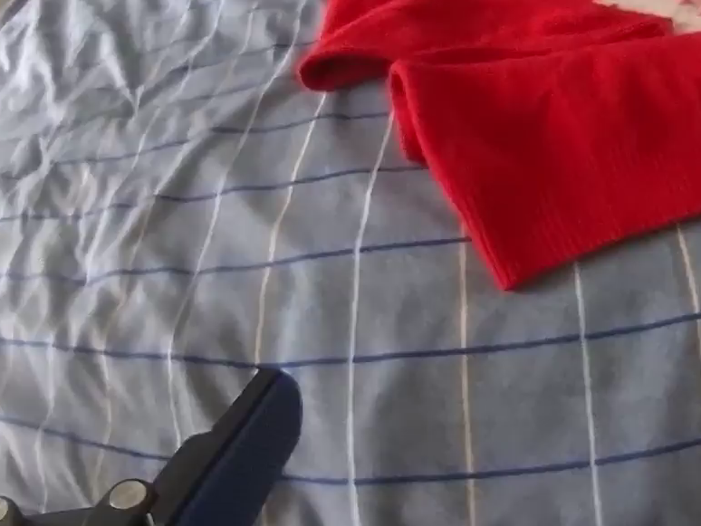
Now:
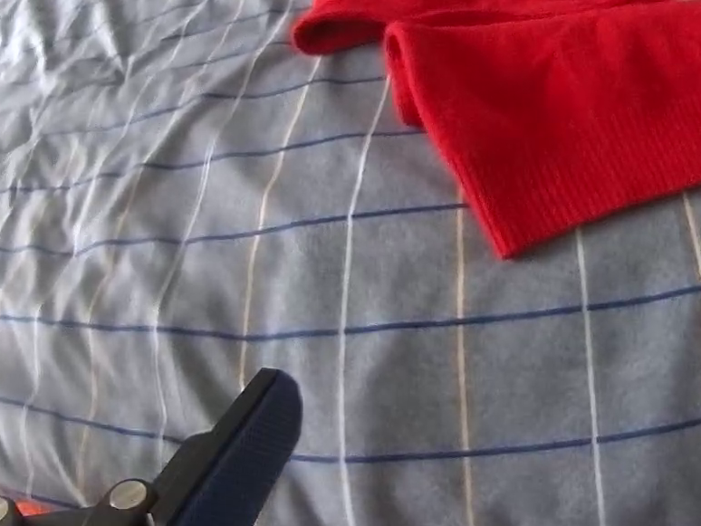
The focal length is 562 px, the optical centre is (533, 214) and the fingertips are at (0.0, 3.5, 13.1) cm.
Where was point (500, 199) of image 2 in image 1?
[501, 233]
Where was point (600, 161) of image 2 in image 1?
[597, 195]
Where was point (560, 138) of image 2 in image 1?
[558, 173]
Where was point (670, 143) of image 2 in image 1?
[665, 177]
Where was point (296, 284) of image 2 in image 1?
[306, 315]
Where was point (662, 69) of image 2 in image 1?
[657, 104]
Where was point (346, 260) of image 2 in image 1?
[354, 292]
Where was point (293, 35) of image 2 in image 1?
[299, 71]
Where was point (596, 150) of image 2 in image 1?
[593, 185]
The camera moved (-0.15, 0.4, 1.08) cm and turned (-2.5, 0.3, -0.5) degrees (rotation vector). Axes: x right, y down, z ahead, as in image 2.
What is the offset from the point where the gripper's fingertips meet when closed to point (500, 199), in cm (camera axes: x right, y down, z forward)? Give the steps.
Same point in image 1: (501, 233)
Lens distortion: small
Corrected for the turn = (501, 233) rotated by (2.5, -0.3, 0.5) degrees = (498, 208)
Disparity in y = 208 - 199 = 9 px, too small to triangulate
Estimated depth: about 23.5 cm
Right of the camera = (x - centre x) * depth / focal length = (500 - 533) * 23.5 / 562 = -1.4 cm
Down from the camera = (y - centre y) * depth / focal length = (199 - 214) * 23.5 / 562 = -0.6 cm
Offset = (right, down, depth) - fingertips = (-1.4, -0.6, 23.5) - (0.0, 3.5, 13.1) = (-1.4, -4.1, 10.4) cm
Would closing now pinch that exact spot? no
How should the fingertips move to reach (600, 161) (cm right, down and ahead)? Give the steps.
Same point in image 1: (597, 195)
Lens distortion: too large to triangulate
Estimated depth: about 24.8 cm
Right of the camera = (x - centre x) * depth / focal length = (600 - 533) * 24.8 / 562 = 3.0 cm
Down from the camera = (y - centre y) * depth / focal length = (161 - 214) * 24.8 / 562 = -2.3 cm
Offset = (right, down, depth) - fingertips = (3.0, -2.3, 24.8) - (0.0, 3.5, 13.1) = (3.0, -5.8, 11.7) cm
Would closing now pinch that exact spot? no
